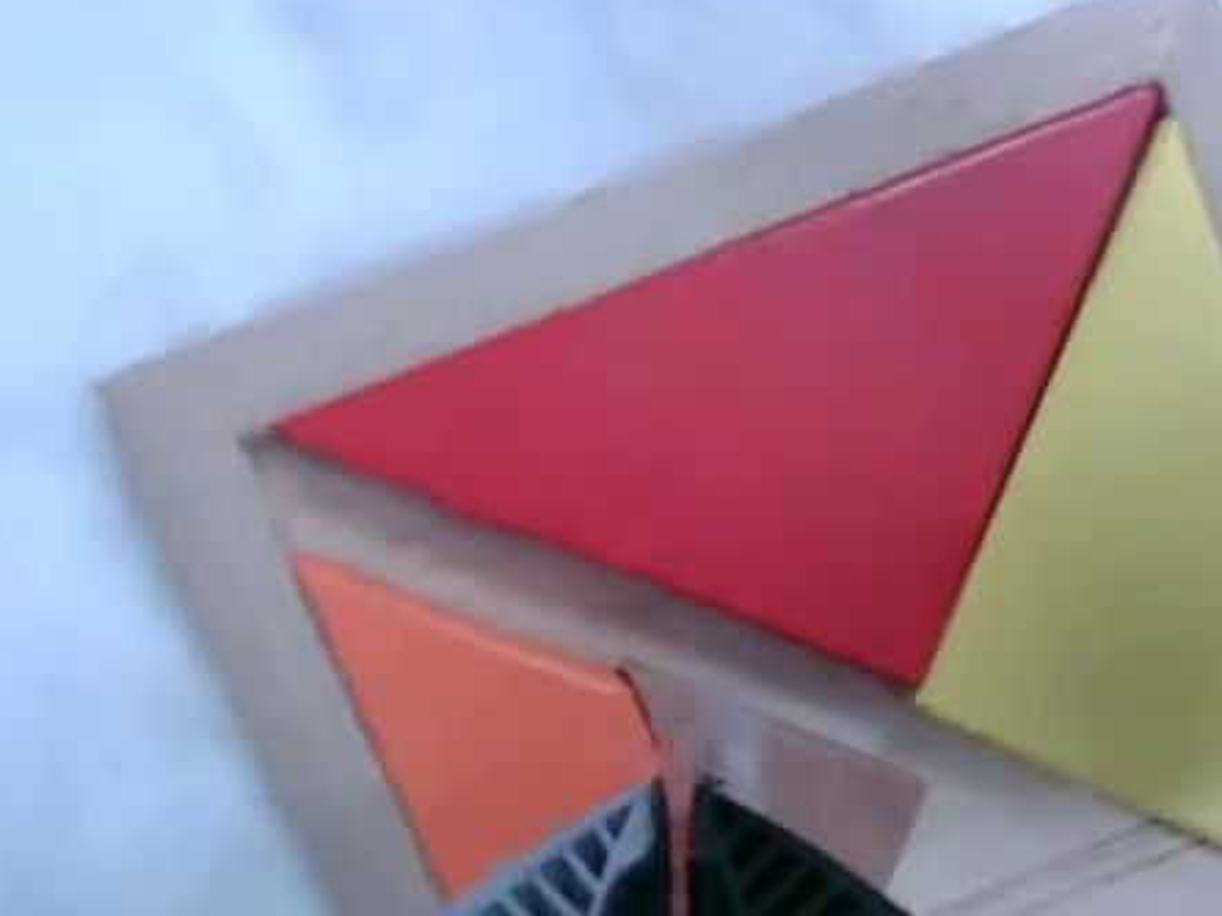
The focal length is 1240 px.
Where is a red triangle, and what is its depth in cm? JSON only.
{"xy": [779, 426], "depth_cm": 12.7}
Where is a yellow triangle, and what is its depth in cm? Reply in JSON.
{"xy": [1146, 635], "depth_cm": 13.4}
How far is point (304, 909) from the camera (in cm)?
13.0
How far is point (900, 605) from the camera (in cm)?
13.0
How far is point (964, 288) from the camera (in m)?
0.129
